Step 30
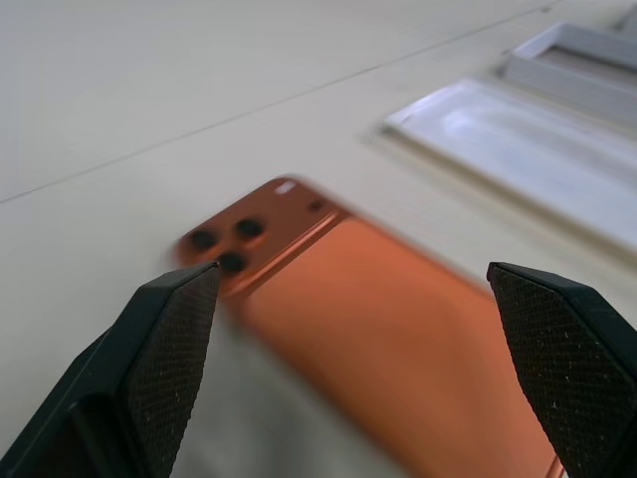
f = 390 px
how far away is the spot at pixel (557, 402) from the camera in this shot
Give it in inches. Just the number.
2.9
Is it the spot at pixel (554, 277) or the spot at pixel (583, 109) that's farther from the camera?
spot at pixel (583, 109)
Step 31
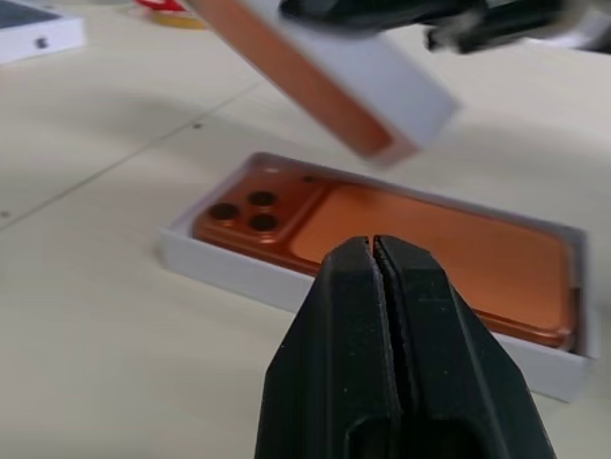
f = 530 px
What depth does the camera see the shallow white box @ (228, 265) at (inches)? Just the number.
9.1
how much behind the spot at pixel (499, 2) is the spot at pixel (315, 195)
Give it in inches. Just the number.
2.3
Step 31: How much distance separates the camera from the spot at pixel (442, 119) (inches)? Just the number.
9.2
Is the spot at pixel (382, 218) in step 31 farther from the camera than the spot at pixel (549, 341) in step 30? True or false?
true
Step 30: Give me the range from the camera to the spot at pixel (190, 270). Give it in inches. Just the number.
3.6
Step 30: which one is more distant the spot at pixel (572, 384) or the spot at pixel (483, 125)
spot at pixel (483, 125)
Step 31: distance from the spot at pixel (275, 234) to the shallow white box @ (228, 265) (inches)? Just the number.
1.0
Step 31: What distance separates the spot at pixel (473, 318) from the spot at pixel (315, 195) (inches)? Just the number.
7.3
